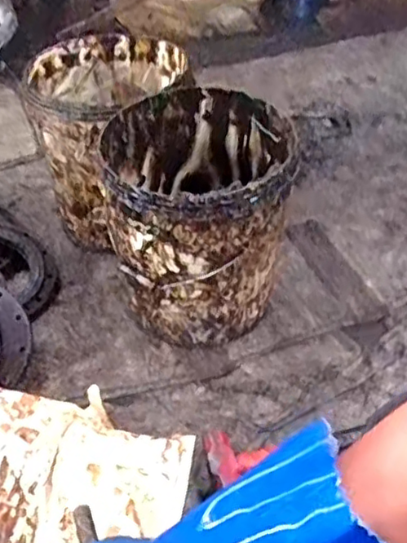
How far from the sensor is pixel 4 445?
847mm

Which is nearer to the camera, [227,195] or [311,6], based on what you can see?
[227,195]

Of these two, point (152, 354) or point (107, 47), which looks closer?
point (152, 354)

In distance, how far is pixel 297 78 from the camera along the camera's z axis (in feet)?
4.924

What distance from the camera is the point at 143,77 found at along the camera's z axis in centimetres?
121.2

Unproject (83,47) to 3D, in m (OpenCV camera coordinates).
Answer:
(-0.230, -0.428, 1.185)

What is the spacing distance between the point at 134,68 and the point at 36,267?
0.433 meters

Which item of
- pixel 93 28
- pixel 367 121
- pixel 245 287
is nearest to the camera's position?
pixel 245 287

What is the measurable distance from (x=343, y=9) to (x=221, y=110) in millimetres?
855

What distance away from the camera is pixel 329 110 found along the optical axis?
137.8cm

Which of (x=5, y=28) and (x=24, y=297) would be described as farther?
(x=5, y=28)

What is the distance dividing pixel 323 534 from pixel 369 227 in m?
0.918

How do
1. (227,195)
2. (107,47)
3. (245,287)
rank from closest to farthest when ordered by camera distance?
(227,195) < (245,287) < (107,47)

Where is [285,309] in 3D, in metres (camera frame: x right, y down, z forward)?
(0.139, 0.064, 1.051)

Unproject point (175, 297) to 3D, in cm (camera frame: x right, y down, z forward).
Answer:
(-4.2, 3.9, 93.6)

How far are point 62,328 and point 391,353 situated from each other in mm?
542

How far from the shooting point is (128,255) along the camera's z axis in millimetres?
934

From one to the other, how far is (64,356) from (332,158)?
2.232 feet

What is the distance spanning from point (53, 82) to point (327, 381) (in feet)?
2.462

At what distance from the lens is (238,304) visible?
0.965 m

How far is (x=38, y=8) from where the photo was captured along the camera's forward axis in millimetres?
2063

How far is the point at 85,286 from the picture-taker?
112.8cm

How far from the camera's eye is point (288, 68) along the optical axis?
1534 mm
